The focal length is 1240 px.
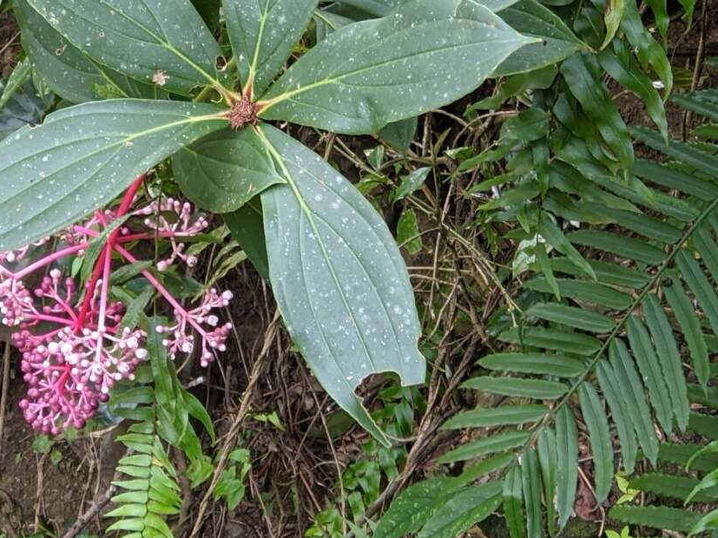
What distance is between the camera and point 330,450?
238 centimetres

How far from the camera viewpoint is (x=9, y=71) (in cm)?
241

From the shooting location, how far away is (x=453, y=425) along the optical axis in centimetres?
159

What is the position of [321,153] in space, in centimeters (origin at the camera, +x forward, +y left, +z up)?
(201, 6, 19)

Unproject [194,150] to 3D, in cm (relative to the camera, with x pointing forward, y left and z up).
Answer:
(93, 12, 9)

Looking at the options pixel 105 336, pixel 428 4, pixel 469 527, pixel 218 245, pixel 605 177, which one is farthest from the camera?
pixel 218 245

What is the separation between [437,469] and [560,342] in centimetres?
54

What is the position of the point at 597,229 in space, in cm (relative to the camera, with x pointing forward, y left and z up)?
(174, -32, 6)

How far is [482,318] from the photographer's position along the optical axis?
206cm

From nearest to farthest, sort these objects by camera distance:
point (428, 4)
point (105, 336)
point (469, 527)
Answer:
point (428, 4), point (105, 336), point (469, 527)

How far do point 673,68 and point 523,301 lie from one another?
16.4 inches

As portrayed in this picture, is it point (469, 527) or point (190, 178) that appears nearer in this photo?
point (190, 178)

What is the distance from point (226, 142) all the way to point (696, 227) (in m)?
0.84

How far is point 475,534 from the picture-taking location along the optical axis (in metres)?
2.15

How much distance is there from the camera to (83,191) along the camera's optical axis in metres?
0.84

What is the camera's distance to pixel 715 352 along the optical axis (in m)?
1.79

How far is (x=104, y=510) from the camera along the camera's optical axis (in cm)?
245

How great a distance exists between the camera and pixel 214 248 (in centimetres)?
218

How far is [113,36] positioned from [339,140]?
3.80 feet

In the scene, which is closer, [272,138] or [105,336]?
[272,138]

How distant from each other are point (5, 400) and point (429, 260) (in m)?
1.11

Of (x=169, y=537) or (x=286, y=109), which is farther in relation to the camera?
(x=169, y=537)

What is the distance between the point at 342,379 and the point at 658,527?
0.87 metres
